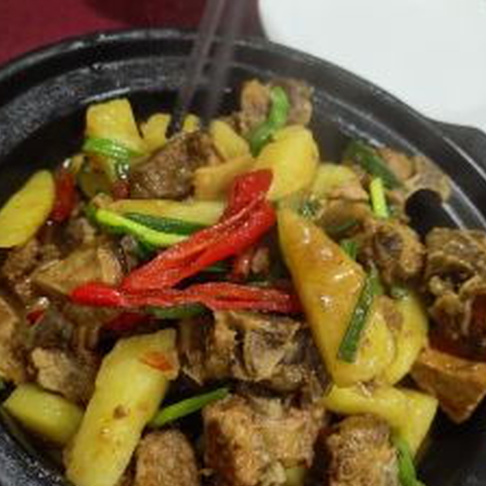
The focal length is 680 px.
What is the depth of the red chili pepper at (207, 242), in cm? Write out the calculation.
Edges: (134, 292), (271, 172)
Actual span: about 7.4 cm
Span in the image = sqrt((271 - 134)^2 + (292 - 172)^2) = 182 px
Depth = focal length * actual span / span in the image = 680 * 7.4 / 182 = 27.6 cm
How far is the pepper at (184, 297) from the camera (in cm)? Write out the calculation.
Edges: (71, 293), (297, 300)
Actual span: about 8.6 cm
Span in the image = sqrt((297 - 71)^2 + (300 - 293)^2) = 226 px
Depth = focal length * actual span / span in the image = 680 * 8.6 / 226 = 25.9 cm
